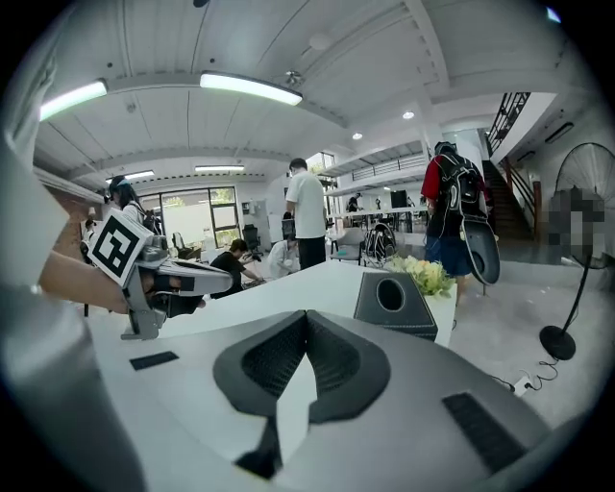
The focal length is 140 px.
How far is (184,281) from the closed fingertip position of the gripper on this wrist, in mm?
152

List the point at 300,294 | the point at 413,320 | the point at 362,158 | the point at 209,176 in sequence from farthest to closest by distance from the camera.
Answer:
the point at 209,176 > the point at 362,158 > the point at 300,294 > the point at 413,320

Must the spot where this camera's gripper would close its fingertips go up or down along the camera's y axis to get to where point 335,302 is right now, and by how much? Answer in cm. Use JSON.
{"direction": "down", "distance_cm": 11.9}

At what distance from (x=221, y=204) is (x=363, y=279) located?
571.3cm

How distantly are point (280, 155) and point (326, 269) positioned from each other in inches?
157.90

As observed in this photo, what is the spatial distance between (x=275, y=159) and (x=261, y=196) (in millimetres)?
1997

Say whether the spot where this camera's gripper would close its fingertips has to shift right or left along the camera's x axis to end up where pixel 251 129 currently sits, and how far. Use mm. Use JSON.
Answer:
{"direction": "left", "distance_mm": 1094}

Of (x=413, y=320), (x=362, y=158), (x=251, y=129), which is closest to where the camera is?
(x=413, y=320)

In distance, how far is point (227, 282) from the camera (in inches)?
7.62

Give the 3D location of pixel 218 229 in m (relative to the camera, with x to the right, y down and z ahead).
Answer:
(-3.238, -0.538, 4.755)

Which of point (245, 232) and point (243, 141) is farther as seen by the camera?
point (245, 232)

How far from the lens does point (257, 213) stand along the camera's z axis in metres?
4.846

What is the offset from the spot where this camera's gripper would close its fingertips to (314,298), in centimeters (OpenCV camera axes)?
(2.8, 12.0, 33.7)

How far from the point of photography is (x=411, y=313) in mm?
175

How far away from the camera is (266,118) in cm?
206.2

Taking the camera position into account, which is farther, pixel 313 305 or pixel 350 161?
pixel 350 161

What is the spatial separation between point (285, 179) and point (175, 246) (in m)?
4.718

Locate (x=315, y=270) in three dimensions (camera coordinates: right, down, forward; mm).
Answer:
(37, 126, 681)

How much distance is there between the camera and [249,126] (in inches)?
85.87

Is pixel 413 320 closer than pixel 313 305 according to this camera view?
Yes

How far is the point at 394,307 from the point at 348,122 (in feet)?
10.795

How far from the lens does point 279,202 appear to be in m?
5.699

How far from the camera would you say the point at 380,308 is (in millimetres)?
205

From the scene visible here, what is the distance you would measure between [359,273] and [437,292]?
0.309 meters

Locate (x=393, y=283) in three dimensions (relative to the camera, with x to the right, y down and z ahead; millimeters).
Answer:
(180, 84, 274)

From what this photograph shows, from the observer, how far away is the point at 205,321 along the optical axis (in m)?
0.348

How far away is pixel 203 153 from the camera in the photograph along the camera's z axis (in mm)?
2488
